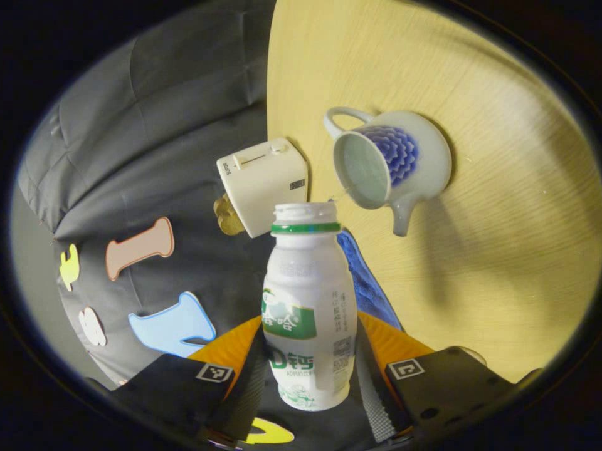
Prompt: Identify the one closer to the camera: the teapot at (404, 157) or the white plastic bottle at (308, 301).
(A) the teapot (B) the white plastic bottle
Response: (B) the white plastic bottle

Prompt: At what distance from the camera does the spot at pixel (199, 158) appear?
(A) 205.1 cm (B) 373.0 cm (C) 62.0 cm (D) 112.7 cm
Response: (C) 62.0 cm

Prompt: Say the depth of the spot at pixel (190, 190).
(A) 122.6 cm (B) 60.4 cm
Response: (B) 60.4 cm

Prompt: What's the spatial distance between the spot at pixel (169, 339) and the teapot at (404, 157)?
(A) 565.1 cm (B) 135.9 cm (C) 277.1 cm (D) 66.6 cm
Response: (D) 66.6 cm

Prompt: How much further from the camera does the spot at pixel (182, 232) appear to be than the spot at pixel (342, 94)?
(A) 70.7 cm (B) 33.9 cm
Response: (B) 33.9 cm

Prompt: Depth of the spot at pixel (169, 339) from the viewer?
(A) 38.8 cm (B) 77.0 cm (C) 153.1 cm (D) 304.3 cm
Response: (A) 38.8 cm

